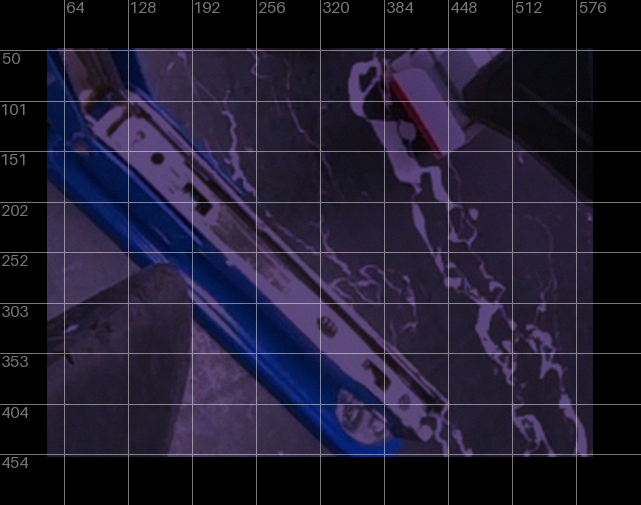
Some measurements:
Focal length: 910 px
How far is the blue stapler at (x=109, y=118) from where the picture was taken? 247 mm.
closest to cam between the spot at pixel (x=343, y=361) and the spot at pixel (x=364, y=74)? The spot at pixel (x=343, y=361).
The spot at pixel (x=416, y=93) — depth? 325 mm.
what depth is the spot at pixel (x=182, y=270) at 277 mm.
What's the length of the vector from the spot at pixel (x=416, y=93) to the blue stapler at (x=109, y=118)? 121 mm.
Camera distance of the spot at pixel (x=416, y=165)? 335 mm.
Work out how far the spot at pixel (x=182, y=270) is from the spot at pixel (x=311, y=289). 38 mm.
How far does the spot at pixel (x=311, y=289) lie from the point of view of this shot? 280 mm.
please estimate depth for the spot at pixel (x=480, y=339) 348 mm.
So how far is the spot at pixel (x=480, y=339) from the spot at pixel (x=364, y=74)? 110 mm.
